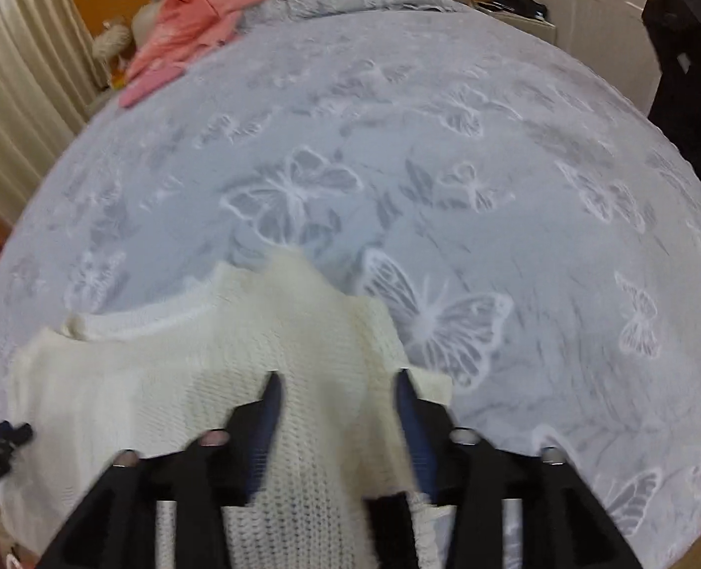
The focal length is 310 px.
For this image, determine the depth of point (x=216, y=375). Give it in millimeters.
154 mm
So is point (x=241, y=384) further from the camera than 200 mm, would you say?
No
Which has the larger distance to the camera, point (x=132, y=349) or point (x=267, y=65)?
Point (x=267, y=65)
Looking at this photo, would you say point (x=354, y=312) is nearer to the camera than point (x=432, y=132)?
Yes
What distance is point (x=193, y=156) from the camera at in millimeters?
363 mm
